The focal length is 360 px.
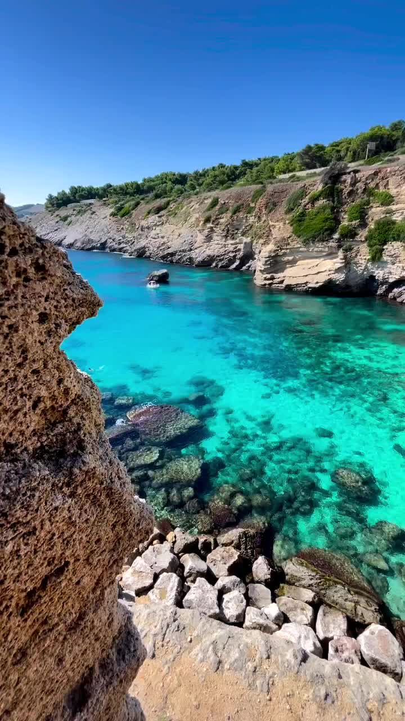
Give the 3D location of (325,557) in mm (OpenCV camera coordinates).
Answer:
(3134, 5004, 9062)

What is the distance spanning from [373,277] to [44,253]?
1439 inches

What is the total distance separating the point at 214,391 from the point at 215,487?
696 centimetres

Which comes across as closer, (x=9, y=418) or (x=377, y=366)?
(x=9, y=418)

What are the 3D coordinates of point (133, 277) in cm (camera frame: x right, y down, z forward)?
(-975, -1173, 5050)

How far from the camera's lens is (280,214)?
45.1 meters

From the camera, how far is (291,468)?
1243cm

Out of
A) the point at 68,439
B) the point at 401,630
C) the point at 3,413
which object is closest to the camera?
the point at 3,413

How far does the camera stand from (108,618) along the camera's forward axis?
11.1ft

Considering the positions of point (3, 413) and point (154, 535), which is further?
point (154, 535)

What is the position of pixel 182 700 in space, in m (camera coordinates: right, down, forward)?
(-0.30, 5.08, 5.35)

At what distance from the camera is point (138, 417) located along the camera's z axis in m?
15.8

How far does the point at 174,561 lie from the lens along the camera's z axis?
8.56 m

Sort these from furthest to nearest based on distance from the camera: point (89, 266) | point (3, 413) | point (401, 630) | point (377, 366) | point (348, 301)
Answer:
point (89, 266) > point (348, 301) > point (377, 366) > point (401, 630) > point (3, 413)

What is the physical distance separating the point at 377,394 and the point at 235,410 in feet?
22.2

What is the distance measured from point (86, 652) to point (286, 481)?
9.57 m

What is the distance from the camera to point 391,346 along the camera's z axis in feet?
72.8

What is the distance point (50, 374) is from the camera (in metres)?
2.32

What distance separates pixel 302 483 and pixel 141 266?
53452 millimetres

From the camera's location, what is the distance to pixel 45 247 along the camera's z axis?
2.20m

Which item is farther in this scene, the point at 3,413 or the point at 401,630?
the point at 401,630

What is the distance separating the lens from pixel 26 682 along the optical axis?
8.39ft

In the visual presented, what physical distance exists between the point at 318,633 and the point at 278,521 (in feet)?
11.0
